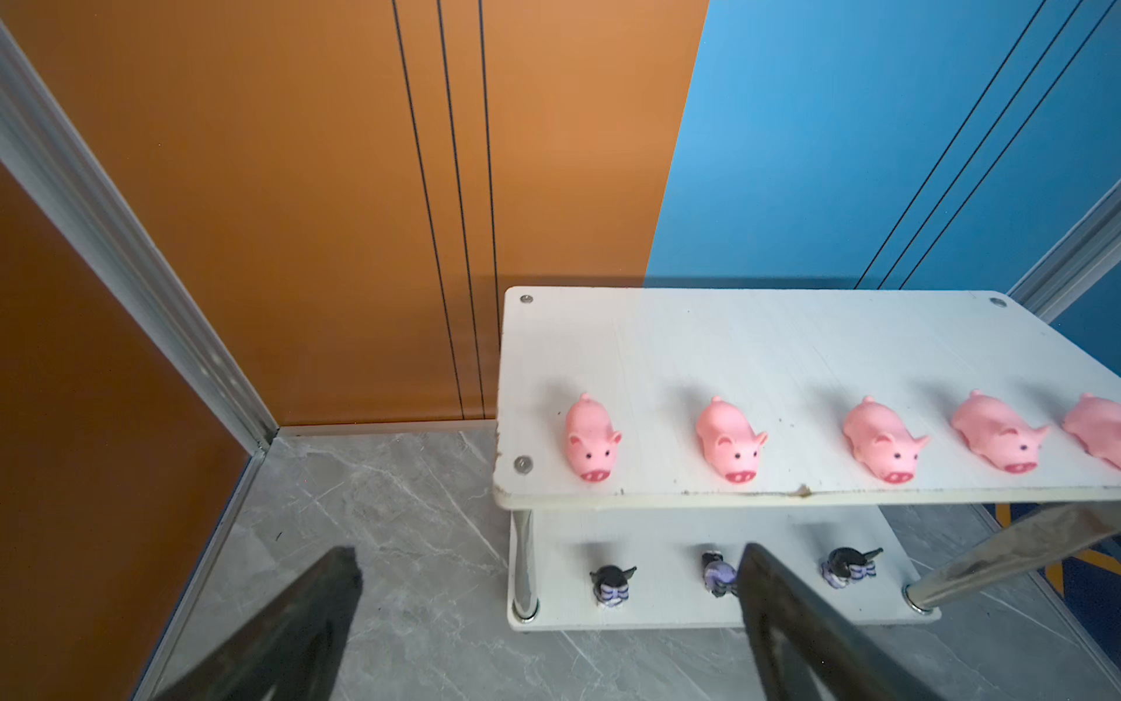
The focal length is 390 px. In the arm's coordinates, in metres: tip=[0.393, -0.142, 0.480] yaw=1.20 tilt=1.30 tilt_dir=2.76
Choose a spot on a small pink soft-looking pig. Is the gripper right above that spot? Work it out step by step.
Small pink soft-looking pig: at (885, 446)
Going straight down, the gripper lands at: (526, 680)
Offset right in the image ≈ 0.214 m
Offset up in the image ≈ 0.100 m
Image right, in the arm's axes = (cos(yaw), sin(yaw)) = (cos(1.20), sin(1.20)) = (0.362, 0.932)
Image up, in the arm's axes = (-sin(yaw), cos(yaw)) = (-0.932, 0.362)
Move = offset right × image right + offset up × image up = 0.214 × (0.362, 0.932) + 0.100 × (-0.932, 0.362) = (-0.016, 0.236) m
Goal = tip + move = (0.393, -0.142) + (-0.016, 0.236) = (0.377, 0.094) m
Length of the move = √((-0.016)² + 0.236²) = 0.237 m
Lined up (within 0.02 m)? 0.237 ≥ 0.02, so no
